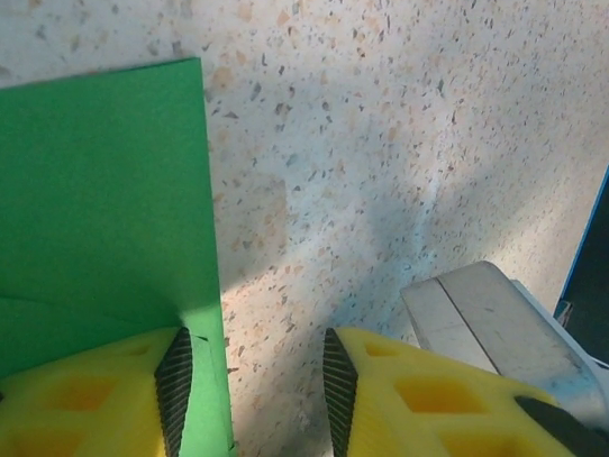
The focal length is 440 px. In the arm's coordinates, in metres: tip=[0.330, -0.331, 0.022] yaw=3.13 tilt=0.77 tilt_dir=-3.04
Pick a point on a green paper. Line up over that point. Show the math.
Green paper: at (61, 193)
Where the gripper would land: (222, 322)
Gap right in the image ≈ -0.030 m
Gap up in the image ≈ 0.042 m
Image right, in the arm's axes = (cos(yaw), sin(yaw)) = (cos(3.13), sin(3.13)) = (-1.000, 0.012)
Image up, in the arm's axes = (-sin(yaw), cos(yaw)) = (-0.012, -1.000)
Move = gap right × image right + gap up × image up = -0.030 × (-1.000, 0.012) + 0.042 × (-0.012, -1.000) = (0.029, -0.042) m
New position = tip + move = (0.330, -0.331) + (0.029, -0.042) = (0.359, -0.373) m
Distance to move = √(0.029² + (-0.042)²) = 0.051 m
Lined up before the move (within 0.02 m)? 0.051 ≥ 0.02, so no
